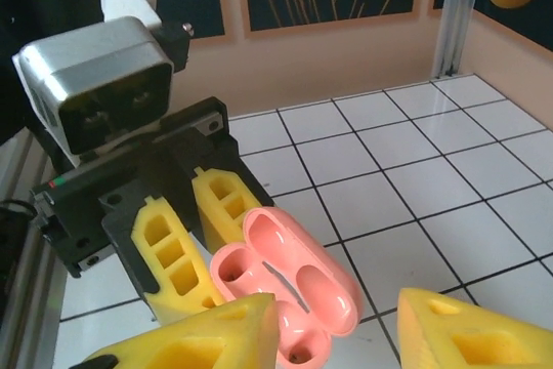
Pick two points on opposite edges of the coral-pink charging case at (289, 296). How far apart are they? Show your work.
True span ≈ 5.3 cm
Opposite edges: (238, 243), (331, 340)
Span in the image = sqrt((331 - 238)^2 + (340 - 243)^2) = 134 px
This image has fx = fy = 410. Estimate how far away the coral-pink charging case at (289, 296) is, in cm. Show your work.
Depth = focal length * true span / span in the image = 410 * 5.3 / 134 = 16.2 cm
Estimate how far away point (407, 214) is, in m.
0.508
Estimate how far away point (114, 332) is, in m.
0.387
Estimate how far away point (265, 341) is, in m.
0.079
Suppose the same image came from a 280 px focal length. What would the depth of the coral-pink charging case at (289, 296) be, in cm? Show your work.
Depth = focal length * true span / span in the image = 280 * 5.3 / 134 = 11.1 cm
